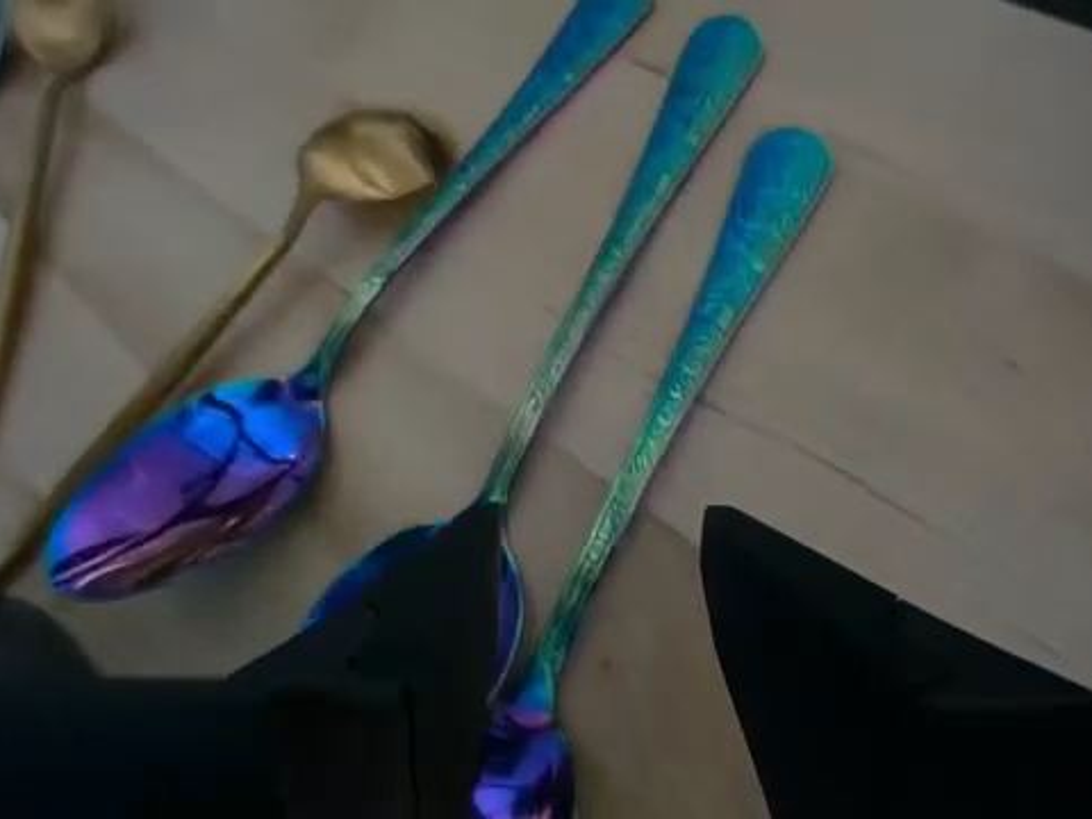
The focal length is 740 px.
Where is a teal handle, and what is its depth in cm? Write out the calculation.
Pixel: (788, 158)
Opposite edges: (525, 694), (805, 132)
Apparent span = √((805 - 525)² + (694 - 132)²) = 628 px
Physical span ≈ 13.8 cm
Depth = focal length · physical span / apparent span = 740 · 13.8 / 628 = 16.3 cm
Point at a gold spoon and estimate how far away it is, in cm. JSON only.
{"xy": [51, 37], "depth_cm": 22.9}
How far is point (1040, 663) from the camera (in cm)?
13.0
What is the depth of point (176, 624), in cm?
16.9
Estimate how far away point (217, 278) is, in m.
0.197
